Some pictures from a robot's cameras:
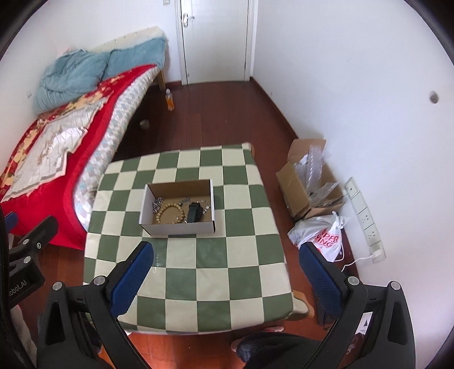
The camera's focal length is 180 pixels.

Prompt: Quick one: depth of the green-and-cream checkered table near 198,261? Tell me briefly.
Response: 39.1 cm or so.

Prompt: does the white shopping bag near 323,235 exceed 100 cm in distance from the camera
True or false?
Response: false

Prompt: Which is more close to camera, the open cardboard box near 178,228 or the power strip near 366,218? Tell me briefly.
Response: The nearer one is the open cardboard box.

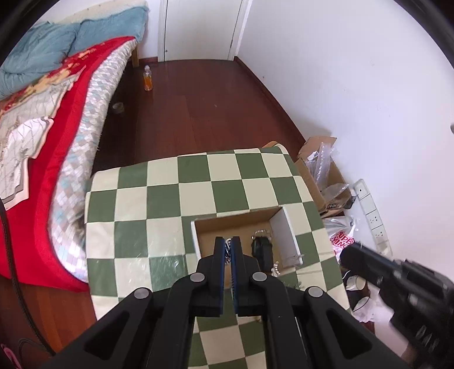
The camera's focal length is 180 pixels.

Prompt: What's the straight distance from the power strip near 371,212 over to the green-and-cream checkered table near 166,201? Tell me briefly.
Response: Just about 93.2 cm.

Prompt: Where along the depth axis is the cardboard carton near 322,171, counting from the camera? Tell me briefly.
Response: I'd say 90.4 cm.

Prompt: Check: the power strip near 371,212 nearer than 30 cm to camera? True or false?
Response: false

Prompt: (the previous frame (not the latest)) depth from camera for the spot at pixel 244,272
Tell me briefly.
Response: It's about 37.7 cm away.

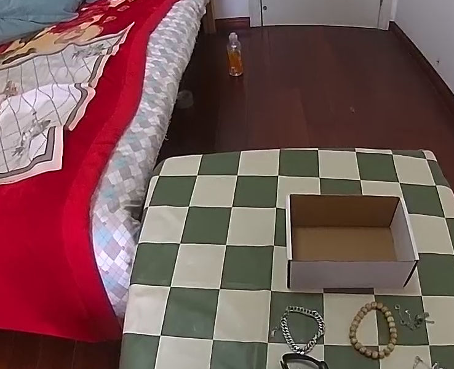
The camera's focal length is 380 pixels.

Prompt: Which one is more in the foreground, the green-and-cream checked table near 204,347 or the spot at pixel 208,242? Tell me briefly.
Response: The green-and-cream checked table near 204,347.

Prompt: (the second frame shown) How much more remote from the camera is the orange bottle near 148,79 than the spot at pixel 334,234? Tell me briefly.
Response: That's about 48.6 cm.

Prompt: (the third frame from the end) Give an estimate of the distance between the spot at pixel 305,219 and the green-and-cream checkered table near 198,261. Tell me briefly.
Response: About 63.3 cm apart.

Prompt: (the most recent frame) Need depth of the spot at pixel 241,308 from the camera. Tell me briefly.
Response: Maybe 49.5 cm.

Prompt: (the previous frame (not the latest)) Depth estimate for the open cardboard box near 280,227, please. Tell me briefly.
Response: About 34.2 cm from the camera.

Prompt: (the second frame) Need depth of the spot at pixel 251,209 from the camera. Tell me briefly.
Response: About 39.4 cm from the camera.

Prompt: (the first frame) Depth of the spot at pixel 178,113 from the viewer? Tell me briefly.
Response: Around 151.8 cm.

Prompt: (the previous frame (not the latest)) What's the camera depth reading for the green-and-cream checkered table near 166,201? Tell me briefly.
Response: About 36.6 cm.

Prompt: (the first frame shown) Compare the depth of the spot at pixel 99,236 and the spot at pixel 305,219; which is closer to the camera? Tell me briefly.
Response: The spot at pixel 99,236 is closer.

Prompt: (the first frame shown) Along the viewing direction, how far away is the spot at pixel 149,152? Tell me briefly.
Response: 122.3 cm or so.

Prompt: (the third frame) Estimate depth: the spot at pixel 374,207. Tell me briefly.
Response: I'd say 54.3 cm.

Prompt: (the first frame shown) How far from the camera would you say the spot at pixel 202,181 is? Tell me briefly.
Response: About 44.3 cm.

